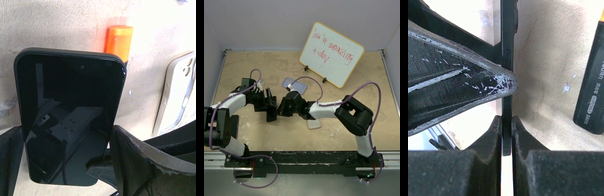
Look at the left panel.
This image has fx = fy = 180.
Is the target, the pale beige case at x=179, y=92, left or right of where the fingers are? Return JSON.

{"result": "right"}

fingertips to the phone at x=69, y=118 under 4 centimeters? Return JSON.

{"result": true}

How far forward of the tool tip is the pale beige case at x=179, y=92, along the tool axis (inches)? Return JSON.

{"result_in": 5.5}

